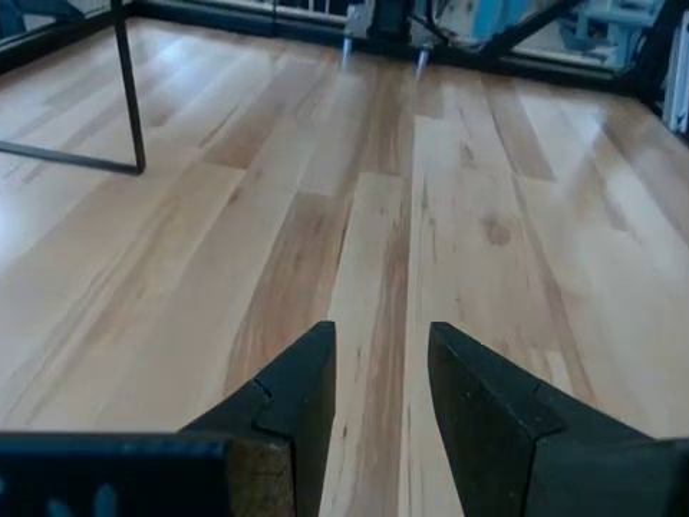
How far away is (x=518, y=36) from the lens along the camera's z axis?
0.636 meters

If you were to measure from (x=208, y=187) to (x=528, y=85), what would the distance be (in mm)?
503

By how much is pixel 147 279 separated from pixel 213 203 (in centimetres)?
8.6

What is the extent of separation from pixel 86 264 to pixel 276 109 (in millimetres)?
269

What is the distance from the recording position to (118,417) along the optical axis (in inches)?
7.81

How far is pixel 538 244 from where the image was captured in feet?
1.114

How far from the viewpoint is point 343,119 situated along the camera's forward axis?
0.473 m

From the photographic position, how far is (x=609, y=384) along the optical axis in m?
0.245

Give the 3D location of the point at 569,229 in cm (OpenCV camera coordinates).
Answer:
(17.6, -2.3, 36.3)

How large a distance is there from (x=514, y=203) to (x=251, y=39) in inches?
18.35

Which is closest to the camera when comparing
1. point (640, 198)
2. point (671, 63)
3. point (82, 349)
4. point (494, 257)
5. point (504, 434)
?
point (504, 434)

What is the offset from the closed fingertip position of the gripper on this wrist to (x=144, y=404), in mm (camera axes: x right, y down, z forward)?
(-99, 45, 95)

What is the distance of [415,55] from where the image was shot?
25.93 inches

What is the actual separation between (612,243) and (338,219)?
211mm

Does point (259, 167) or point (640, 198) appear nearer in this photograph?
point (259, 167)

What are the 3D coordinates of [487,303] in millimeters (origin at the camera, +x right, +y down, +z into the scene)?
(87, 28, 283)

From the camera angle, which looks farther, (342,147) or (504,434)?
(342,147)

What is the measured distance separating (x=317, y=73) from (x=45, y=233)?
0.390 metres

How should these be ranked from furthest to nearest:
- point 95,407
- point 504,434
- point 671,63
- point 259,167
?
point 671,63
point 259,167
point 95,407
point 504,434

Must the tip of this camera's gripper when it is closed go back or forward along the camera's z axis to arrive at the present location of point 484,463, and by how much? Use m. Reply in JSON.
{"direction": "back", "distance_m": 0.036}

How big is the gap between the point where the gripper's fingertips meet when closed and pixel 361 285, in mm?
173

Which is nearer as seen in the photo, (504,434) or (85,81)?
(504,434)

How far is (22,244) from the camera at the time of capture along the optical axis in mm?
274

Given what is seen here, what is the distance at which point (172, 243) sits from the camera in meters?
0.292

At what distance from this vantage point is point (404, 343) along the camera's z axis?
25.0 cm

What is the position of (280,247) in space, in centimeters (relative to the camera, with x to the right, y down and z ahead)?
(-4.1, -0.7, 30.1)

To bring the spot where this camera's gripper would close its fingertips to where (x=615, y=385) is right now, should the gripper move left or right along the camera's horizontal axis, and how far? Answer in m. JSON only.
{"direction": "right", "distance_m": 0.134}
